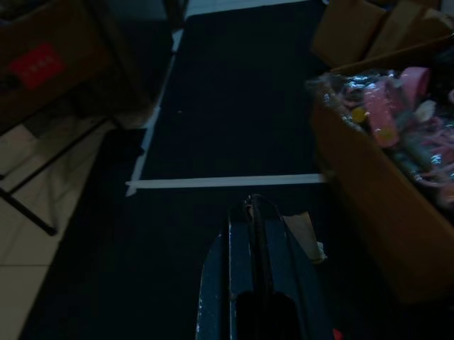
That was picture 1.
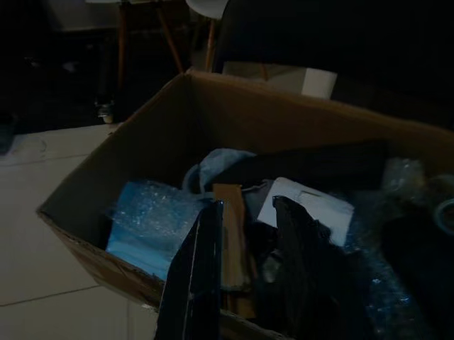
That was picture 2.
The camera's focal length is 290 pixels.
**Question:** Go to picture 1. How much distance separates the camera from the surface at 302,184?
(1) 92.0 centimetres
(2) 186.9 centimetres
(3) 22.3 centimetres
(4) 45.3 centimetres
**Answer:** 1

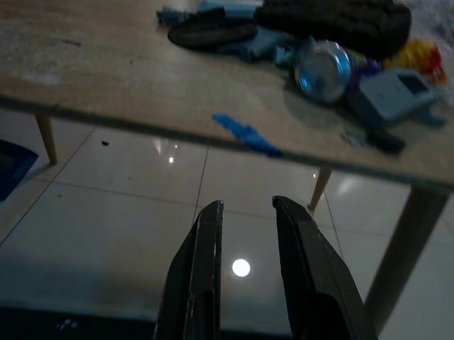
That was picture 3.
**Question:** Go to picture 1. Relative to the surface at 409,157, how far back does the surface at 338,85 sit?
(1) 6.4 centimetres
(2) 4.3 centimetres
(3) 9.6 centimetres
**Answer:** 3

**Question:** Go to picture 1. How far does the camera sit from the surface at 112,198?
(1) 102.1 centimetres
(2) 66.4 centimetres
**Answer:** 1

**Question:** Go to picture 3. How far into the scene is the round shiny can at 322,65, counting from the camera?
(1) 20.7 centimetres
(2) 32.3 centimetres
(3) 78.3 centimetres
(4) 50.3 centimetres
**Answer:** 2

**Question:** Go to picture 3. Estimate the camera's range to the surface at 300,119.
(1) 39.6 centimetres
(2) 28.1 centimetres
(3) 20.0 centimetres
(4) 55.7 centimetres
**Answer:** 2

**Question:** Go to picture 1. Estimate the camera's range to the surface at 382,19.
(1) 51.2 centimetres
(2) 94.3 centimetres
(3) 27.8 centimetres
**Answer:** 2

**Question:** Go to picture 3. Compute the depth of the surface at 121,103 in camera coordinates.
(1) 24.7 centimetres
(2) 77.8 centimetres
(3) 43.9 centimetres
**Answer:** 1

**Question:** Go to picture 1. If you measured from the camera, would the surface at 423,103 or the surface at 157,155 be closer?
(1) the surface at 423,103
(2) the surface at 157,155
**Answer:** 1

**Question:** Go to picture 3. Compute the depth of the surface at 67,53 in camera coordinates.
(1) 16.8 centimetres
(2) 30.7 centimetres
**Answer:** 2

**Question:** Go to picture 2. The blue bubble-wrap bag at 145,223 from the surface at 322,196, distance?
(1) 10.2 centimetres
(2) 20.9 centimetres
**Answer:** 2

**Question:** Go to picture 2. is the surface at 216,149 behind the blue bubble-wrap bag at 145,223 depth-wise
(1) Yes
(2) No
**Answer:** 1

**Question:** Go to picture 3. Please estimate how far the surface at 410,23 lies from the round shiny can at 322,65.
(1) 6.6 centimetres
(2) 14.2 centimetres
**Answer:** 2

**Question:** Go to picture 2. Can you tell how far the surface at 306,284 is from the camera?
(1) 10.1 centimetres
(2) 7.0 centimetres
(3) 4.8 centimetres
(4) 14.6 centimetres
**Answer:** 2

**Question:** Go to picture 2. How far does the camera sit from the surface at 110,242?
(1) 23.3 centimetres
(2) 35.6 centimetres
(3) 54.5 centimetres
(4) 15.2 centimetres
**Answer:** 2

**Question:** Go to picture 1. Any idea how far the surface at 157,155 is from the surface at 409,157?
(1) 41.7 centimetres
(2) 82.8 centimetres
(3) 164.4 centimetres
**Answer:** 2

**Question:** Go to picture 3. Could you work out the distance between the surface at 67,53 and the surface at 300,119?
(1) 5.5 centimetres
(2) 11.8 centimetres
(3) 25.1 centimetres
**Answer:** 3

